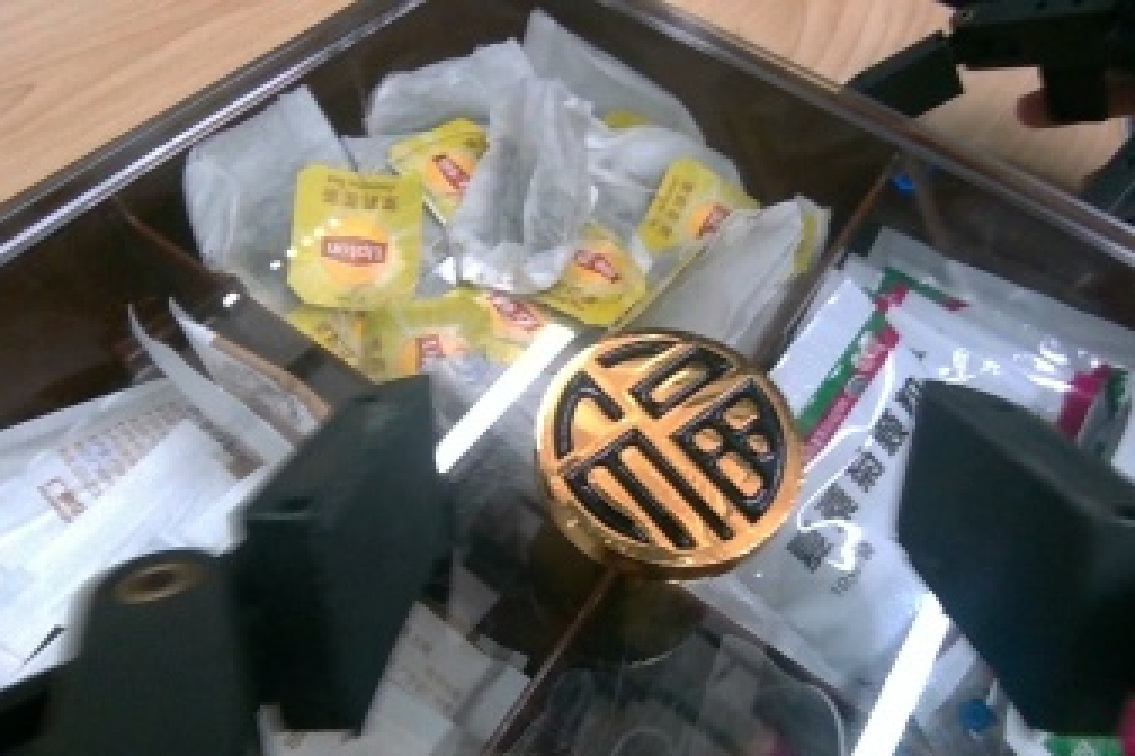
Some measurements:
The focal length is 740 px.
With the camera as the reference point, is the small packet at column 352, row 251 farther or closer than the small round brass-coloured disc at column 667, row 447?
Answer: farther
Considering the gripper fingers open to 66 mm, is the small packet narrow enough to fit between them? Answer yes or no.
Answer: yes
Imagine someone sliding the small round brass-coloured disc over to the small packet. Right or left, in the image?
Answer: left
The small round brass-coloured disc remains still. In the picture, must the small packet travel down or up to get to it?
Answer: down
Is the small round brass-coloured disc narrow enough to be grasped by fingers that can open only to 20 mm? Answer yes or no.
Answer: no
